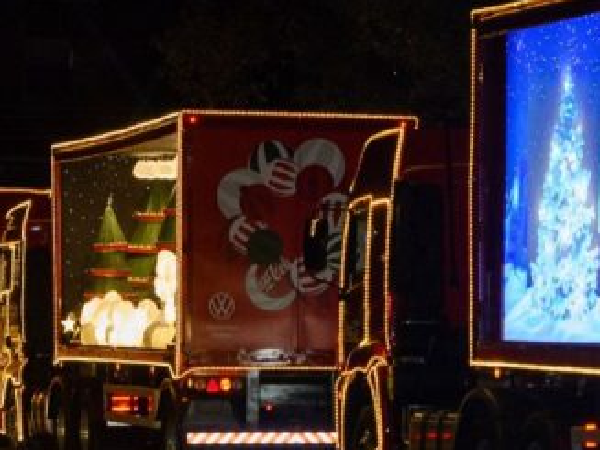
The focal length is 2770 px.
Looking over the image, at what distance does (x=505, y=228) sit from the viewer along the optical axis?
20.6 meters

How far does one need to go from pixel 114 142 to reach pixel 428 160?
750cm

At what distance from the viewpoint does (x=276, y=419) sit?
1074 inches

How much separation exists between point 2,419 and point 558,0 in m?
16.5

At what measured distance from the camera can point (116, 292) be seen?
29.8 meters

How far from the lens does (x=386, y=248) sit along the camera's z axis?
2285 centimetres

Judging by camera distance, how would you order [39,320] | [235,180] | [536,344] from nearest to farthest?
[536,344]
[235,180]
[39,320]

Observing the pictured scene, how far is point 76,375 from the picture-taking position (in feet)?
103

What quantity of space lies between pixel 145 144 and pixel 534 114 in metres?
9.33

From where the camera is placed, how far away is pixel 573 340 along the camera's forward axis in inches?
758

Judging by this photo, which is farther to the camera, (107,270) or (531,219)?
(107,270)

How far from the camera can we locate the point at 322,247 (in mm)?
23551

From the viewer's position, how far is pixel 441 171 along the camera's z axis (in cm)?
2276

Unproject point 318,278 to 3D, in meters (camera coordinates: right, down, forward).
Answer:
(0.17, 0.51, 26.34)

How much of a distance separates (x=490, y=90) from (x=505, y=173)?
2.06 ft

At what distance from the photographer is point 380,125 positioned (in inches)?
1080

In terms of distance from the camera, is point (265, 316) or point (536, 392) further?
point (265, 316)

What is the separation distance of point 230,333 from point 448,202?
535 centimetres

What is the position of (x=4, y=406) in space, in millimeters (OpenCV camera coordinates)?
(-3632, 2235, 34290)

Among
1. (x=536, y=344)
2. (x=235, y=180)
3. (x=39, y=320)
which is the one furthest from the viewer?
(x=39, y=320)

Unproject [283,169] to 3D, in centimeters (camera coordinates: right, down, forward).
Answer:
(-16, -55, 2744)

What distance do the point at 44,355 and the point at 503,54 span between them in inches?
551

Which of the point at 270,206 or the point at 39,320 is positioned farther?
the point at 39,320
